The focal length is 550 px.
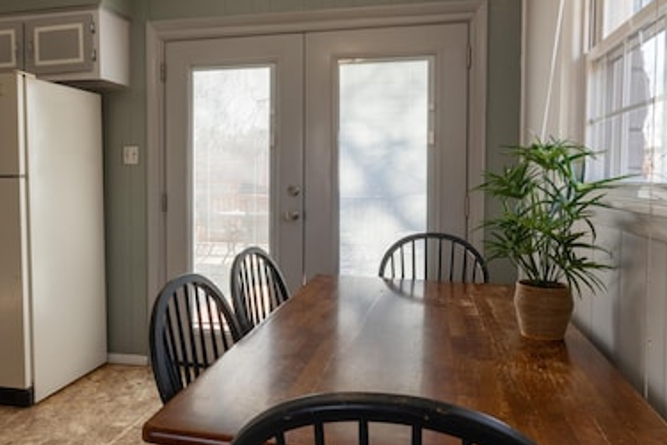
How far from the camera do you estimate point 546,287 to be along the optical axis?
4.82 ft

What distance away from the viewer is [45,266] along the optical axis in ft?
9.00

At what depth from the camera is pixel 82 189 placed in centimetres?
302

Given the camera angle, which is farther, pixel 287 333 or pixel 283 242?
pixel 283 242

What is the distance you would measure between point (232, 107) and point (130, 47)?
73 centimetres

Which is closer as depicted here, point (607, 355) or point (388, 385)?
point (388, 385)

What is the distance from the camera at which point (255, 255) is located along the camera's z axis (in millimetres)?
2107

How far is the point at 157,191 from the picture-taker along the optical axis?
319 cm

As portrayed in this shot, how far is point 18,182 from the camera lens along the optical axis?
8.39 feet

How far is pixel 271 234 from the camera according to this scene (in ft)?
10.2

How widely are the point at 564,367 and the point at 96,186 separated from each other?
2.74 meters

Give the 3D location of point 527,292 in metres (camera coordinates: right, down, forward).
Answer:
(0.50, 0.18, 1.47)

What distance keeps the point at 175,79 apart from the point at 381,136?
1270 millimetres

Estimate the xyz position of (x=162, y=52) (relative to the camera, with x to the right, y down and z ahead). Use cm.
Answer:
(-102, -102, 314)

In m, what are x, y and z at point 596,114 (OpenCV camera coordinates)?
(0.85, -0.35, 1.82)

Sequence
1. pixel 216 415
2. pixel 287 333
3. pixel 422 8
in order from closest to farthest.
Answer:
pixel 216 415
pixel 287 333
pixel 422 8

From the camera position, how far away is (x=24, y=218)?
2.59 m

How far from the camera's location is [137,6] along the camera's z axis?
3.13m

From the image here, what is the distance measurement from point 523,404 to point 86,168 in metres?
2.73

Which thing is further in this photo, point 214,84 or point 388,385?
point 214,84

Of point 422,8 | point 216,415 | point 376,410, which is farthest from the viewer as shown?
point 422,8

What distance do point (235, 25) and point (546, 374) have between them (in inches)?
100

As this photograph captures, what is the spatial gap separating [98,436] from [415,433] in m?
2.17
